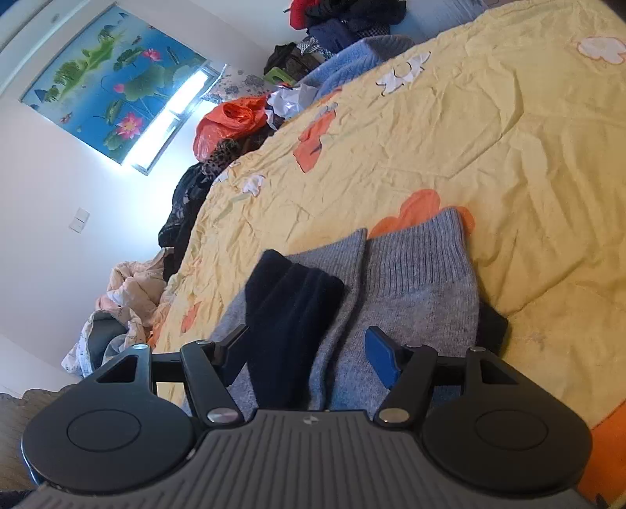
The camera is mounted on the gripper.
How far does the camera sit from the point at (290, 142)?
560 mm

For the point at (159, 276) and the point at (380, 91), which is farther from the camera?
The point at (159, 276)

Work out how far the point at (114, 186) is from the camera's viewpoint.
1809 mm

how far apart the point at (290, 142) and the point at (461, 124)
405 mm

